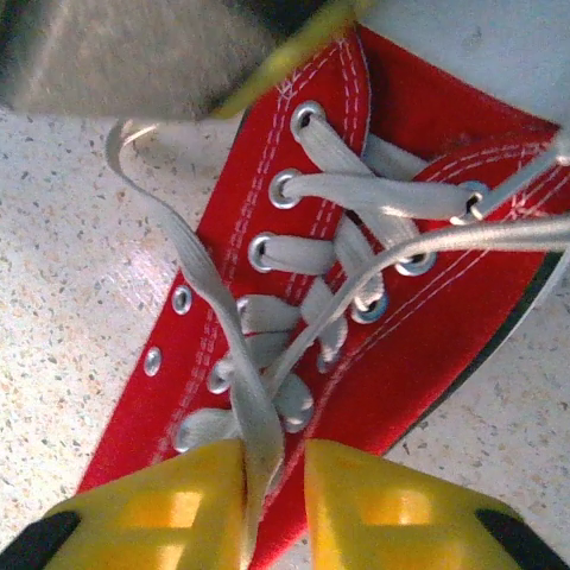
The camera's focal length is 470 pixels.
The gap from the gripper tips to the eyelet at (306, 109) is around 7.8 centimetres.
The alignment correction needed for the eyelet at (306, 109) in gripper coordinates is 0.7 centimetres right and 6.2 centimetres up.
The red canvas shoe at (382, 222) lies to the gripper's right.
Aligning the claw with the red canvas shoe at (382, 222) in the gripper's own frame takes 2.4 centimetres right and 4.0 centimetres up.
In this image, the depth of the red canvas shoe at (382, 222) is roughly 10.3 centimetres.
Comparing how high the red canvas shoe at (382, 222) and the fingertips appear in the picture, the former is higher.
